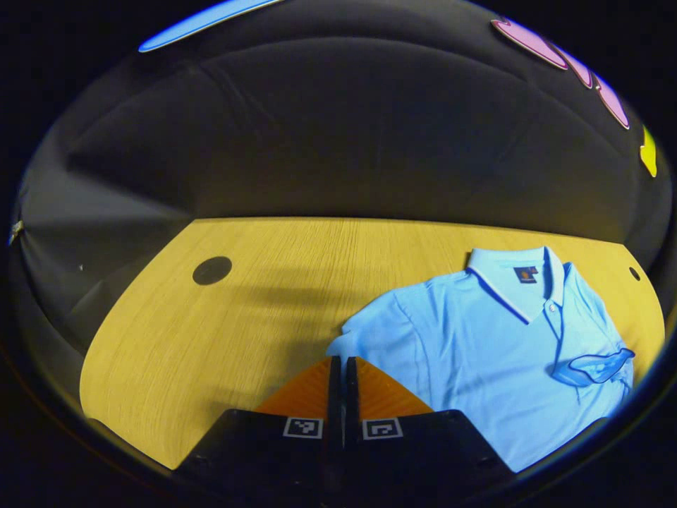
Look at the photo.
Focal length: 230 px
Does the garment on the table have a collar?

Yes, the garment has a collar.

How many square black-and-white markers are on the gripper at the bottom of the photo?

There are two square markers on the gripper.

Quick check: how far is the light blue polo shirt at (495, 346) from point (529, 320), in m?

0.055 m

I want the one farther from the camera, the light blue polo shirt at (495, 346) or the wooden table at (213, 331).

The wooden table

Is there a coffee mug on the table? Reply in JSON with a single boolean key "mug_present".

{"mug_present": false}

